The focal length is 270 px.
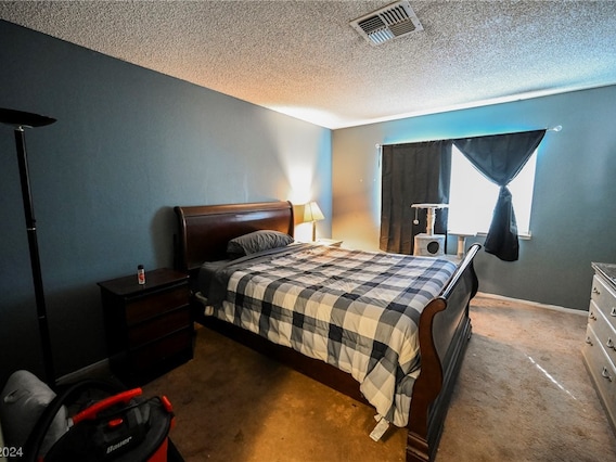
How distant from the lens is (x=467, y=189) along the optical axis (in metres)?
3.69

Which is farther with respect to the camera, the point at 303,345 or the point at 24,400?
the point at 303,345

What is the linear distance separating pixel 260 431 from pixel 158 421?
841 mm

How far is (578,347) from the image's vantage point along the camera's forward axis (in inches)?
94.3

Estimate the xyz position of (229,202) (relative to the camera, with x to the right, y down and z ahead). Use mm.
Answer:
(-908, -332, 3175)

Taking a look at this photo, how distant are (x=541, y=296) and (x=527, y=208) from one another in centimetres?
107

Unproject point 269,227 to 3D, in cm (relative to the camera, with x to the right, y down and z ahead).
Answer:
(-49, -5, 350)

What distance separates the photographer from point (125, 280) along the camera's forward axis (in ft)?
7.07

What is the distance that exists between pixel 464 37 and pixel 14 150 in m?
3.13

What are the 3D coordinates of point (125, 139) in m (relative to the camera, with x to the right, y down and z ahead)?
(-1.51, -0.76, 2.29)

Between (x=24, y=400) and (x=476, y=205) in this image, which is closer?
(x=24, y=400)

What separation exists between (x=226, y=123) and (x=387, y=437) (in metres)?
3.13

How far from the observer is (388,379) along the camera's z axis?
1.44 metres

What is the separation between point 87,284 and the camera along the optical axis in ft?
7.03

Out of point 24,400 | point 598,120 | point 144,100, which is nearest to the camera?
point 24,400

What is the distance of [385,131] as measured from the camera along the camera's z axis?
419 centimetres

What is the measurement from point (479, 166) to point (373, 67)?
204 centimetres

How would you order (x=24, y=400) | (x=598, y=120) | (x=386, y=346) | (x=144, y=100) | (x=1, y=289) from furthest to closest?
1. (x=598, y=120)
2. (x=144, y=100)
3. (x=1, y=289)
4. (x=386, y=346)
5. (x=24, y=400)

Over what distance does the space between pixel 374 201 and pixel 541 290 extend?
241cm

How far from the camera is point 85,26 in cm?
180

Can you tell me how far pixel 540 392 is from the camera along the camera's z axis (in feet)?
6.23

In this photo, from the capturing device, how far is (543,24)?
1753mm
